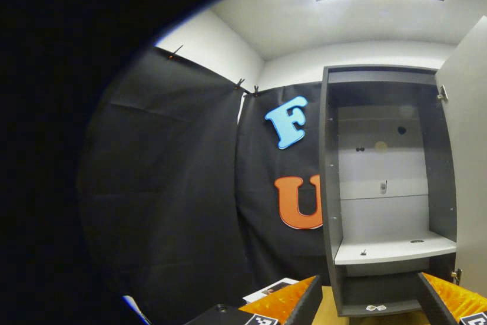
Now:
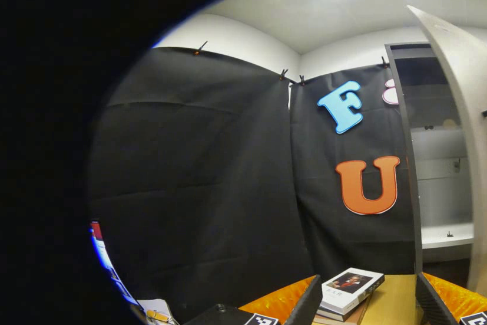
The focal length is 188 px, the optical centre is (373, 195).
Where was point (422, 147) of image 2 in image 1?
[349, 168]
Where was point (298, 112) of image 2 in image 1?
[246, 124]
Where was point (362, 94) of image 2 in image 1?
[308, 111]
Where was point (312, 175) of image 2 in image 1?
[253, 188]
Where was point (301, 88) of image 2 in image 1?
[253, 99]
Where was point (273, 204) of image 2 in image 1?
[216, 215]
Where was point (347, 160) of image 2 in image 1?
[286, 175]
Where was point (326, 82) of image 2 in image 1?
[277, 96]
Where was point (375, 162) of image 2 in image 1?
[312, 179]
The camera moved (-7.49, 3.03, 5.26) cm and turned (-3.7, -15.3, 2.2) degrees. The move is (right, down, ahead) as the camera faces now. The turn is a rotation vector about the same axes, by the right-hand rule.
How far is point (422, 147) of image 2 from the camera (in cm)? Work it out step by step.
In image 1: (349, 168)
Lens distortion: too large to triangulate
Depth by eye ≈ 58.9 cm
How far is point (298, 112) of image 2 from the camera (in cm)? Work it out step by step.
In image 1: (246, 124)
Lens distortion: too large to triangulate
Depth by eye ≈ 87.2 cm
